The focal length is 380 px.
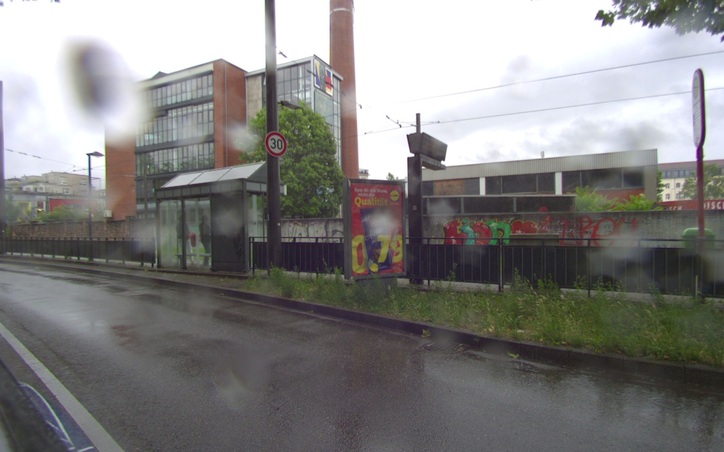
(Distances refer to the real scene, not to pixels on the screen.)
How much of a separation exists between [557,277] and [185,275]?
9.97 metres

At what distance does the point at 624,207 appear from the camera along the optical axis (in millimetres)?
16185

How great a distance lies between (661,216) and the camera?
49.8 feet

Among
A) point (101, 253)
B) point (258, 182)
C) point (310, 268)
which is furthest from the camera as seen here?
point (101, 253)

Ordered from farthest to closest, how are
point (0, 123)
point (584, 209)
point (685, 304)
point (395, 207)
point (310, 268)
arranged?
point (0, 123) → point (584, 209) → point (310, 268) → point (395, 207) → point (685, 304)

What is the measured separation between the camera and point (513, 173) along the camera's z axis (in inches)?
875

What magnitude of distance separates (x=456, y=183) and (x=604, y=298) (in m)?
18.4

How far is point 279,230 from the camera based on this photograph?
22238mm

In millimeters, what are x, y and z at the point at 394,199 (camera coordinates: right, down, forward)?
(647, -517, 7587)

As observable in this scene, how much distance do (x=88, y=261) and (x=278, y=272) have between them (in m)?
11.9

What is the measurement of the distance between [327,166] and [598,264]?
1183 inches

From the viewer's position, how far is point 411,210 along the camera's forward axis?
8.10 m

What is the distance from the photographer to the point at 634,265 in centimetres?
624

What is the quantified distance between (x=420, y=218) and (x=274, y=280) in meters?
3.52

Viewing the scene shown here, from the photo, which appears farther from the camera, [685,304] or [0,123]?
[0,123]

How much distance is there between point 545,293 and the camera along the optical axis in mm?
6725

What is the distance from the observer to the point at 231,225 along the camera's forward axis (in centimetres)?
1073

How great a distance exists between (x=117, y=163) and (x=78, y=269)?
3556 cm

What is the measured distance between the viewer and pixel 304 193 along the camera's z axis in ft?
109

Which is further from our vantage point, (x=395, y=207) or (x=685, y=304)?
(x=395, y=207)

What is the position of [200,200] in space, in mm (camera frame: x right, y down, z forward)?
(-5889, -916, 13934)

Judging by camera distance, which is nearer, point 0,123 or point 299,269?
point 299,269

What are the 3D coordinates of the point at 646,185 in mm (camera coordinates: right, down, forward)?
(14457, -2012, 19624)
